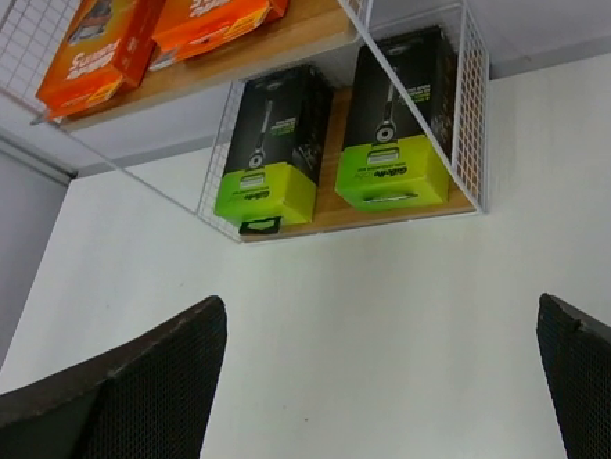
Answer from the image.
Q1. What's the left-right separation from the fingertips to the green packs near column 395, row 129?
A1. 1.4cm to the right

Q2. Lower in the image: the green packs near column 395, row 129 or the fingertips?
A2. the fingertips

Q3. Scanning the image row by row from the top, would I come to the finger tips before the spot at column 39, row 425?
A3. yes

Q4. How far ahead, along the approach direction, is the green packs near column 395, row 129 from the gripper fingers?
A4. approx. 33.6cm

